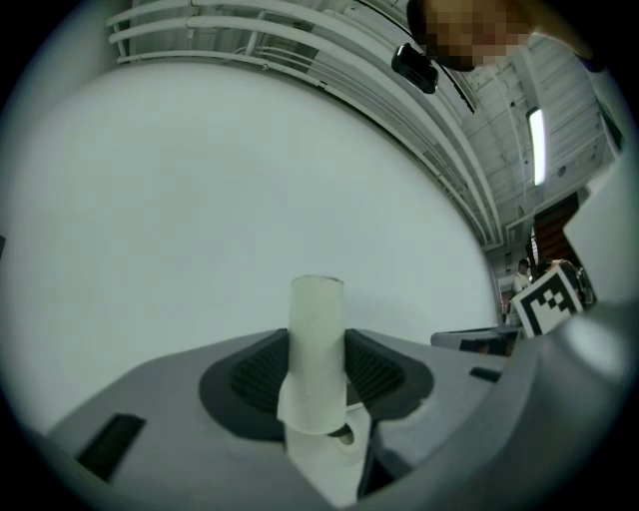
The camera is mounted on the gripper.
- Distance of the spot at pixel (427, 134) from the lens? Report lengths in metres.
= 0.944
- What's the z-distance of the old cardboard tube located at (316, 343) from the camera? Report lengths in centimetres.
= 10.1
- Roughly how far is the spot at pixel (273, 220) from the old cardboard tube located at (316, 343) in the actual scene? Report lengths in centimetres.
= 24.2
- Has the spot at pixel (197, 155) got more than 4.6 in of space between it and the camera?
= Yes
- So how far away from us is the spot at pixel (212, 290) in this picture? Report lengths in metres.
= 0.196
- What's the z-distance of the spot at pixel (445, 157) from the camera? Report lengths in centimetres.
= 109.1
